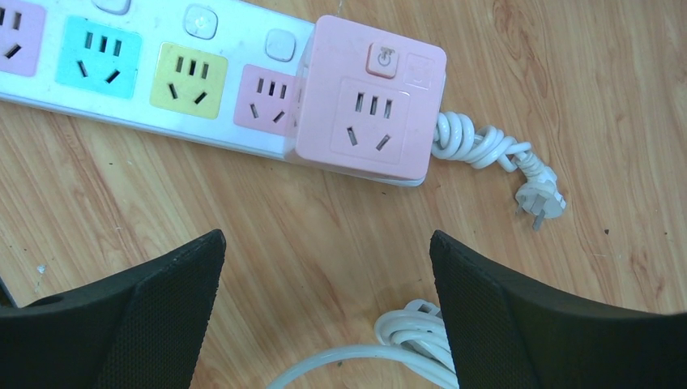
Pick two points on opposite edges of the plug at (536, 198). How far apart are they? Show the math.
Physical size ≈ 3.6 cm
Opposite edges: (516, 212), (556, 186)
Size in the image = √((556 - 516)² + (212 - 186)²) = 48 px
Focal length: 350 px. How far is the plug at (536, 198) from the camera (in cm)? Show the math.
Distance from the camera = focal length × physical size / size in the image = 350 × 3.6 / 48 = 26.2 cm
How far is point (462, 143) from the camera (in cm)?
22.3
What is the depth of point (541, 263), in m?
0.280
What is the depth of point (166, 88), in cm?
17.7
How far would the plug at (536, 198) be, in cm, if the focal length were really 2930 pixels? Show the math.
Distance from the camera = focal length × physical size / size in the image = 2930 × 3.6 / 48 = 219.8 cm
